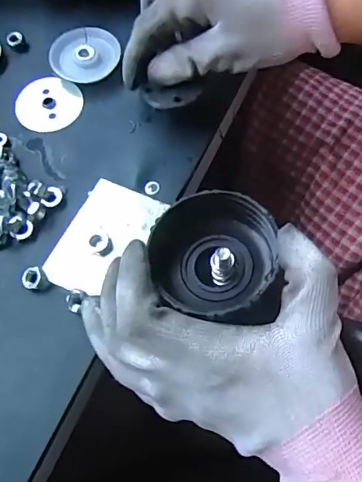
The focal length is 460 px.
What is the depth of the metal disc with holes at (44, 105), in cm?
32.3
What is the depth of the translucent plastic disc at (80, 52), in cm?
33.4
